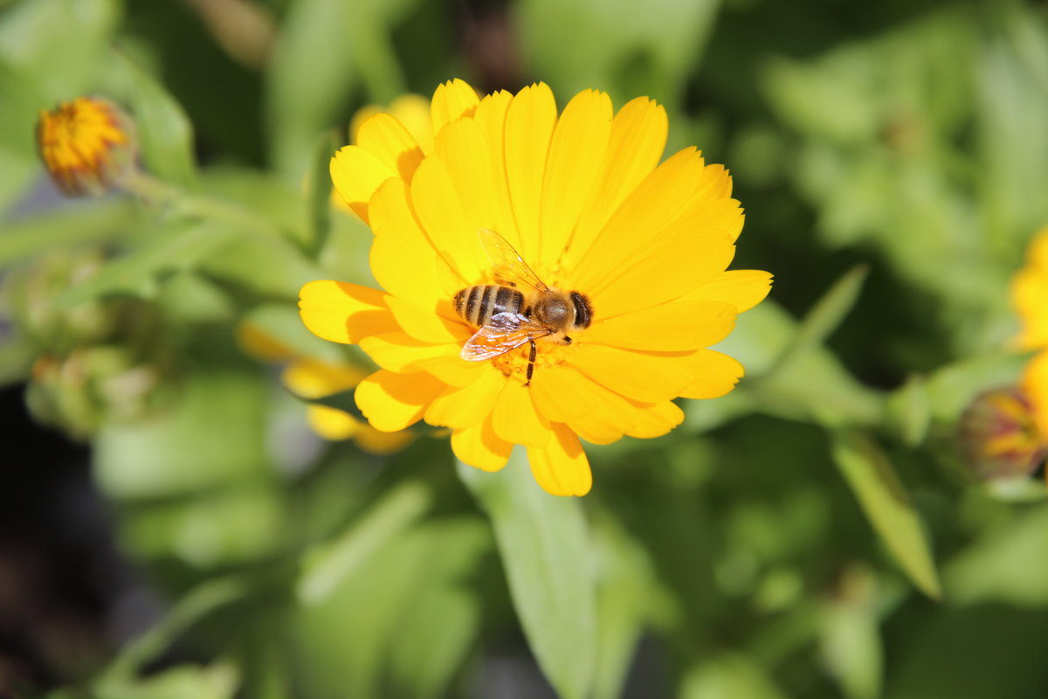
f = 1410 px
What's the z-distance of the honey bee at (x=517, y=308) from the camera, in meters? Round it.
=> About 0.15 m.
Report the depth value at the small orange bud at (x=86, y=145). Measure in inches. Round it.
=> 6 in from the camera.
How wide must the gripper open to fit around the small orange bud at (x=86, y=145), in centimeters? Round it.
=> It's about 1 cm across.
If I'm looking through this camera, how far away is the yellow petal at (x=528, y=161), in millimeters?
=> 141 mm, roughly.
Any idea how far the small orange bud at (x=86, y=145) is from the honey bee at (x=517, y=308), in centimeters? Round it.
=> Looks like 5 cm.
